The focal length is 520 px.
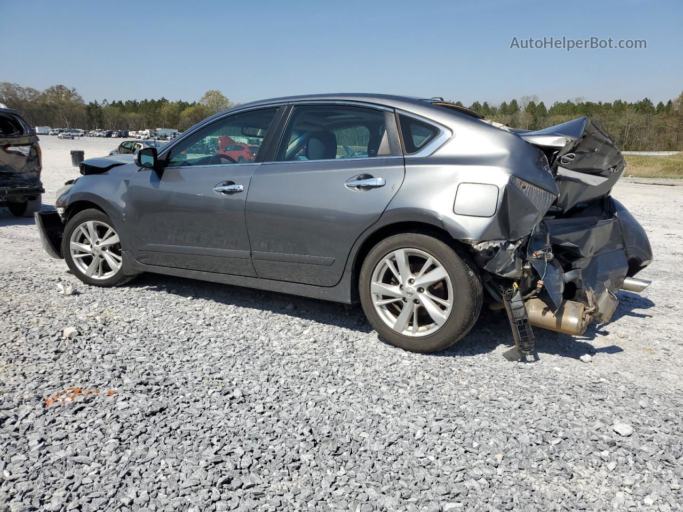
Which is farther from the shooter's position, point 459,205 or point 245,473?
point 459,205

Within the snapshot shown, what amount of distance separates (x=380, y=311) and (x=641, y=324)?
235 cm

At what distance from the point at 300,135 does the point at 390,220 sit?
1.13 metres

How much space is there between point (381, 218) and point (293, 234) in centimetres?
75

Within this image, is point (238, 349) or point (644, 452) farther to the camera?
point (238, 349)

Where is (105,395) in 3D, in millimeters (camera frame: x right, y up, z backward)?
(-1367, -810, -3041)

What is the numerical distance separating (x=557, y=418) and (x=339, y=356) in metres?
1.45

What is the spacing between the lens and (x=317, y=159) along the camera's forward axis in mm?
4020

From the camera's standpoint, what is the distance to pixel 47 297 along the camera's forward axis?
15.7 feet

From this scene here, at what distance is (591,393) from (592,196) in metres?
1.61

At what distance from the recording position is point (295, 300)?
4875 mm

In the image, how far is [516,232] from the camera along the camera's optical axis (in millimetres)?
3359

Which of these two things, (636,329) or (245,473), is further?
(636,329)

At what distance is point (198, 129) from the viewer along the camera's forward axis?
461cm

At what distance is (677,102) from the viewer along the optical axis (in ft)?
252

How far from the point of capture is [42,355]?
3.54 meters

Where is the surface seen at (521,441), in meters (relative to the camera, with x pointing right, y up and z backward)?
(0.92, -0.95, -2.67)

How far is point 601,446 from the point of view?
2.63 meters

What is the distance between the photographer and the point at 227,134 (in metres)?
4.51

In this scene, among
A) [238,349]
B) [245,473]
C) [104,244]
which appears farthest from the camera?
[104,244]

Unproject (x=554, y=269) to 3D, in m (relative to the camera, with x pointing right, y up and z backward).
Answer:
(1.46, -0.09, -3.60)

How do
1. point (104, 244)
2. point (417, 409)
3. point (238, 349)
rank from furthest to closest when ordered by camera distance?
point (104, 244) → point (238, 349) → point (417, 409)

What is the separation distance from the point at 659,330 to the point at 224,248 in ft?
11.9
